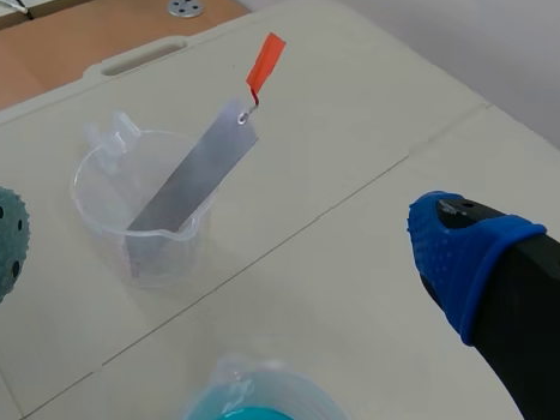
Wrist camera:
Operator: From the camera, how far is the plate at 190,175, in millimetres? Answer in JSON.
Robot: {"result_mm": 320}
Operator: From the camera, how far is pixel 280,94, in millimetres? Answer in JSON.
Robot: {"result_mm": 493}
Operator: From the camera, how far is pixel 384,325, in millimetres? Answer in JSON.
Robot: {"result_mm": 357}
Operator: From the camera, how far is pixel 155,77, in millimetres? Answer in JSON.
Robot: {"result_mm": 486}
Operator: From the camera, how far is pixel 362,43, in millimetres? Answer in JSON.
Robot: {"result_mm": 560}
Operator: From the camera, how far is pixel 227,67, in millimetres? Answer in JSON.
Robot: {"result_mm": 508}
